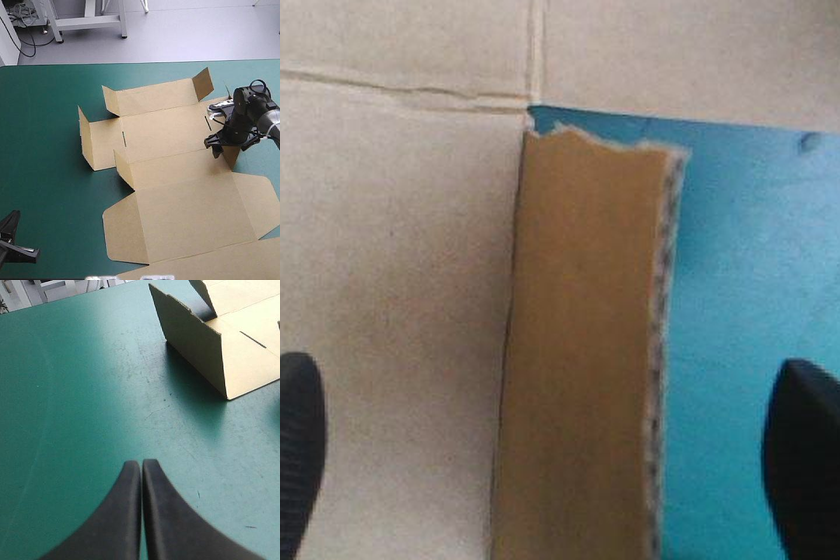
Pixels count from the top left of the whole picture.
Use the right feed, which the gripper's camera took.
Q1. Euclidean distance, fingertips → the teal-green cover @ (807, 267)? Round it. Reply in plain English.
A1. My estimate: 0.07 m.

